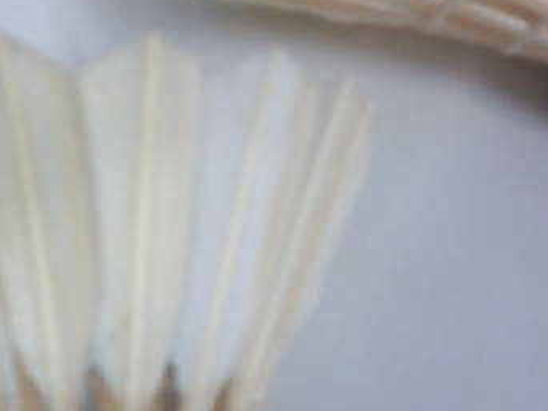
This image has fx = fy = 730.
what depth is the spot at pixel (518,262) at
I'd estimate 11.4 cm.
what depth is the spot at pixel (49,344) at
I'd estimate 8.6 cm.
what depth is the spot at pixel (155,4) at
I'd estimate 13.4 cm.
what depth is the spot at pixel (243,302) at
I'd estimate 8.8 cm.
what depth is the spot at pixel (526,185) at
I'd estimate 11.8 cm.
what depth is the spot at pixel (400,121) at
I'd estimate 12.3 cm.
